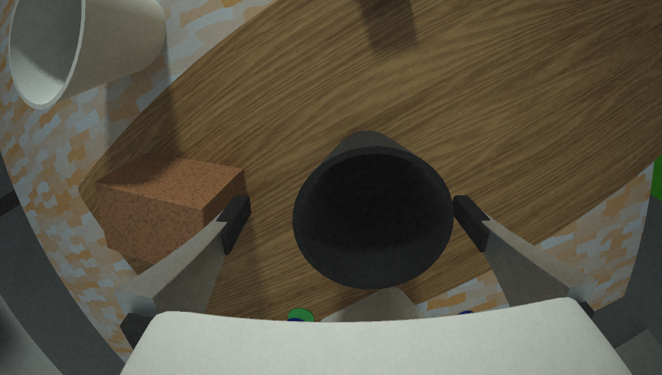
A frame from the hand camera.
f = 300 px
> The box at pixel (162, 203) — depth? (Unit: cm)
15.4 cm
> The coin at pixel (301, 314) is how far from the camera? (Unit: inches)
10.4 in
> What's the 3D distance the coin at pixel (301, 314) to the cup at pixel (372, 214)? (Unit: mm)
134 mm
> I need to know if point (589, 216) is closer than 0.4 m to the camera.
yes
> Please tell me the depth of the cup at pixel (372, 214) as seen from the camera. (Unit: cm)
19.4 cm
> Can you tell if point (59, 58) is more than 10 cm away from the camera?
yes
